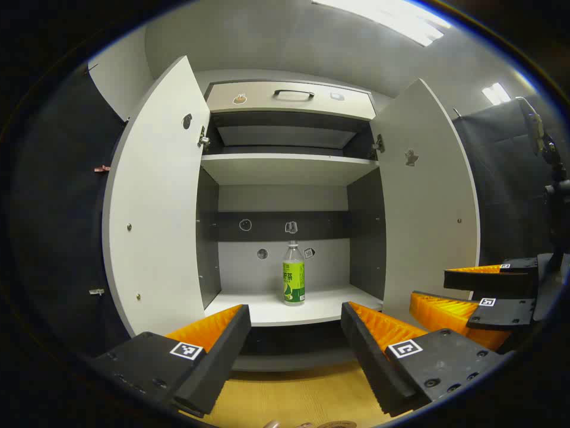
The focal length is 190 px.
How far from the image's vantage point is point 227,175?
0.583 m

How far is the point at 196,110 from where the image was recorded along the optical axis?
340mm

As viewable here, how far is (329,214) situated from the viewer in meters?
0.703

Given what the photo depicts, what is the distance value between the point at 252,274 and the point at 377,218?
0.485 meters

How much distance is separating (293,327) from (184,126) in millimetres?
844

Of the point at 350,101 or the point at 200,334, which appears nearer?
the point at 200,334

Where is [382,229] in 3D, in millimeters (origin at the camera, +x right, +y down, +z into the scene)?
(270, 47, 476)

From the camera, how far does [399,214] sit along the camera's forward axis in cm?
38.9

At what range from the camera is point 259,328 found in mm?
647

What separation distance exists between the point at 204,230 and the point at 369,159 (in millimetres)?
543

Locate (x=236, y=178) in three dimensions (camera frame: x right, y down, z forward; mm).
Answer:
(-164, -136, 609)

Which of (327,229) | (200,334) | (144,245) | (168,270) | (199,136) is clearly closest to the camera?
(200,334)

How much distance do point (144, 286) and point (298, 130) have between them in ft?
2.053

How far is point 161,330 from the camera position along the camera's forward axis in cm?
18.9

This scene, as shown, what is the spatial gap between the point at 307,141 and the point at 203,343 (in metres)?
0.715

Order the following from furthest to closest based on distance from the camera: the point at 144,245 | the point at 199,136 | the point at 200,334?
the point at 199,136
the point at 144,245
the point at 200,334

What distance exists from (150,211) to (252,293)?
20.31 inches

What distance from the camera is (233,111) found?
459 mm

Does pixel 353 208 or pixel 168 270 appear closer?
pixel 168 270

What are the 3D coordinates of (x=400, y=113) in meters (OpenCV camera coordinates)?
(0.274, -0.279, 0.335)

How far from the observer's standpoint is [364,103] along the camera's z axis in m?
0.479

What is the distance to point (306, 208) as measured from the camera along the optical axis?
2.295 ft

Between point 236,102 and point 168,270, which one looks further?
point 236,102
